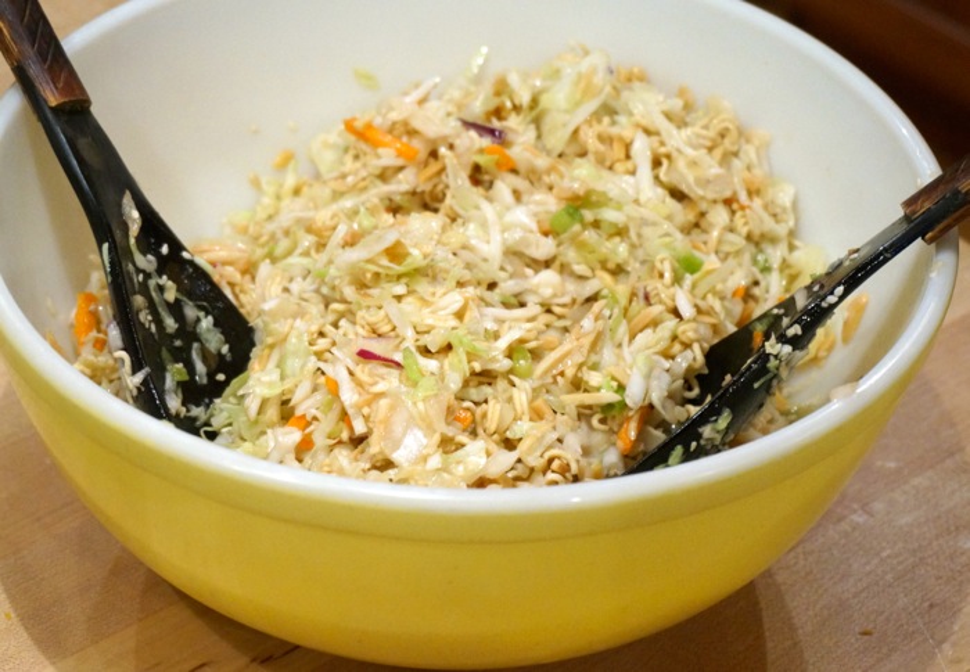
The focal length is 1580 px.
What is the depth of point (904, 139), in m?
0.430
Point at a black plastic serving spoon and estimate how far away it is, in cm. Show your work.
Pixel: (796, 327)
Opposite edges: (627, 471), (967, 169)
Apparent size = sqrt((967 - 627)^2 + (471 - 169)^2) = 455 px
True size ≈ 11.5 cm
Depth = focal length * true size / apparent size = 1580 * 11.5 / 455 = 39.9 cm
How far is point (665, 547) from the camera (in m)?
0.346
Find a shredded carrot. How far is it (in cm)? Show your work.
Pixel: (380, 139)
Opposite edges: (344, 122), (416, 155)
Apparent size = sqrt((416 - 344)^2 + (155 - 122)^2) = 79 px
True size ≈ 2.4 cm
Depth = focal length * true size / apparent size = 1580 * 2.4 / 79 = 48.0 cm
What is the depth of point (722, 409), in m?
0.395
